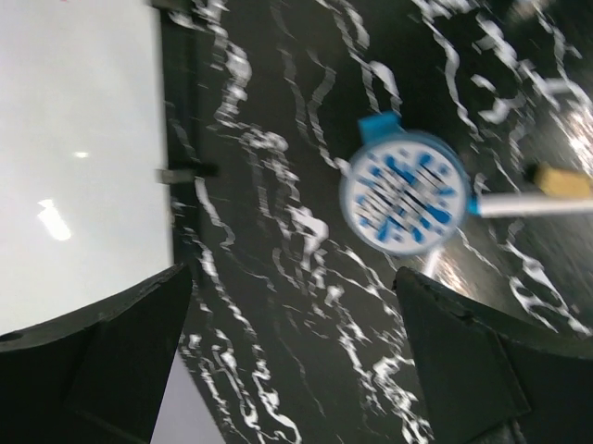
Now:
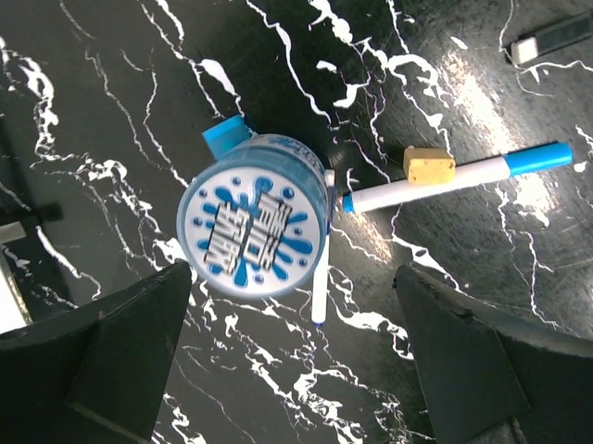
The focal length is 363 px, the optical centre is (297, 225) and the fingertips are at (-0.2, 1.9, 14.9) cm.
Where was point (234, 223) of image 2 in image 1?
[391, 187]
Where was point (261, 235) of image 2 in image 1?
[411, 200]
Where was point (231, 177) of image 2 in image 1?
[399, 147]
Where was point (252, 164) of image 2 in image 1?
[419, 140]
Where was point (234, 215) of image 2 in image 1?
[392, 180]
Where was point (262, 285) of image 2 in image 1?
[400, 243]
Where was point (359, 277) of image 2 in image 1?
[464, 276]
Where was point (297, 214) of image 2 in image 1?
[447, 189]
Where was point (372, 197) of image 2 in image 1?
[499, 203]
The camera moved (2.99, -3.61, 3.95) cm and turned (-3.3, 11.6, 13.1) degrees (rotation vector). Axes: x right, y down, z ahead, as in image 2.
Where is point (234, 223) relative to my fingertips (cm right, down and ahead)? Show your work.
In image 1: (391, 187)
Lens distortion: small
Corrected for the turn = (391, 187) rotated by (3.3, -11.6, -13.1) degrees = (304, 155)
Disparity in x = 304 - 234 = 70 px
Pixels from centre = 304 - 297 = 7 px
Depth = (focal length * move right - pixels from centre * move ahead) / disparity = (363 * 2.99 - 7 * 3.95) / 70 = (1085.37 - 27.65) / 70 = 1057.72 / 70 = 15.1 cm
Right of the camera = (x - centre x) * depth / focal length = (234 - 297) * 15.1 / 363 = -2.6 cm
Down from the camera = (y - centre y) * depth / focal length = (223 - 225) * 15.1 / 363 = -0.1 cm
From the fingertips = (right, down, depth) - fingertips = (-2.6, -0.1, 15.1) - (-0.2, 1.9, 14.9) = (-2.4, -2.0, 0.2) cm
Between the fingers? no
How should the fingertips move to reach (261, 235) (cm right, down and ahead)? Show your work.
In image 1: (411, 200)
Lens distortion: small
Corrected for the turn = (411, 200) rotated by (3.3, -11.6, -13.1) degrees = (325, 164)
Disparity in y = 164 - 235 = -71 px
Pixels from centre = 164 - 225 = -61 px
Depth = (focal length * move down - pixels from centre * move ahead) / disparity = (363 * (-3.61) - (-61) * 3.95) / (-71) = (-1310.43 - (-240.95)) / (-71) = -1069.48 / (-71) = 15.1 cm
Right of the camera = (x - centre x) * depth / focal length = (261 - 297) * 15.1 / 363 = -1.5 cm
Down from the camera = (y - centre y) * depth / focal length = (235 - 225) * 15.1 / 363 = 0.4 cm
From the fingertips = (right, down, depth) - fingertips = (-1.5, 0.4, 15.1) - (-0.2, 1.9, 14.9) = (-1.3, -1.5, 0.2) cm
Between the fingers? maybe
